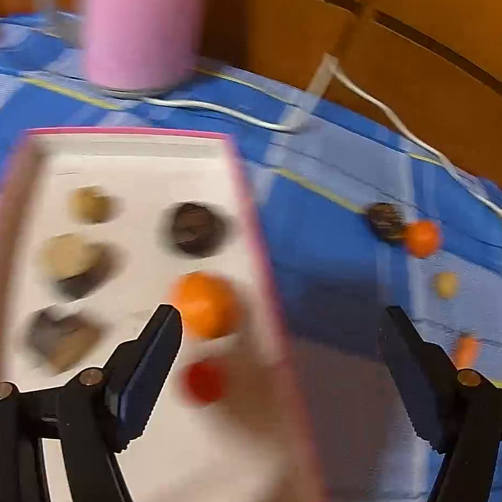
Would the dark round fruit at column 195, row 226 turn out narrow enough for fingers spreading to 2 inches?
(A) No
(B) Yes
B
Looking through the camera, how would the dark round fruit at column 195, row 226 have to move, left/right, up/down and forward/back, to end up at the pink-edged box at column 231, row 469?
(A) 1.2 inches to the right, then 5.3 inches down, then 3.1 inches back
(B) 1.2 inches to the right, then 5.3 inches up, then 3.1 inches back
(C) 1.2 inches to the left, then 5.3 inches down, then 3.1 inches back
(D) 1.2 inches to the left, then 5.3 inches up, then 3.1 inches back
A
